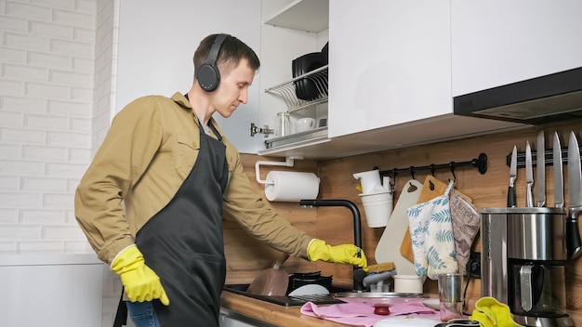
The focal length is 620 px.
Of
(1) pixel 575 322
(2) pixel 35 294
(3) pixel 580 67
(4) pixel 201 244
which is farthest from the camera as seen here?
(2) pixel 35 294

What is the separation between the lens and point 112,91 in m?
2.41

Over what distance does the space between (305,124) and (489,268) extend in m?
1.07

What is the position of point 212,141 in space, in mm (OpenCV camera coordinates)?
(-257, -72, 2029)

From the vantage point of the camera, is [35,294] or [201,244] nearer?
[201,244]

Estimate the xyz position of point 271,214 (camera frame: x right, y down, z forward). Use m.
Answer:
(-0.07, 0.19, 2.35)

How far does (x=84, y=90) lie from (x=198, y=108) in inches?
35.9

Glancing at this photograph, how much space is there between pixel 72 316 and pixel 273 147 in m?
1.02

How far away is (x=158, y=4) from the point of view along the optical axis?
2.48 meters

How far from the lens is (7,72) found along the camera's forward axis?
2.61 m

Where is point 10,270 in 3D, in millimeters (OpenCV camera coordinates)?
(-1027, 394, 2270)

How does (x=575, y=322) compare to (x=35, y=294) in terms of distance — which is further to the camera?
(x=35, y=294)

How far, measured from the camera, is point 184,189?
189cm

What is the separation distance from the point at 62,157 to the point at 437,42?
1736 millimetres

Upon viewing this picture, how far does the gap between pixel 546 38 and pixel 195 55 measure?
1.13 meters

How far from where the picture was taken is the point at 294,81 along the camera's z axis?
2496mm

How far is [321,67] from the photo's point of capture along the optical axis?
242 cm

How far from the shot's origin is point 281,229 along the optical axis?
7.63ft

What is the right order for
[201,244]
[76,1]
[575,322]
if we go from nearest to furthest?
1. [575,322]
2. [201,244]
3. [76,1]

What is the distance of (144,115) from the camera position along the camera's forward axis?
1.86 m

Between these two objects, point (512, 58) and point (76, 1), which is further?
point (76, 1)

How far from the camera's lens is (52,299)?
232 cm

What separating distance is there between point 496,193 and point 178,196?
3.24 ft
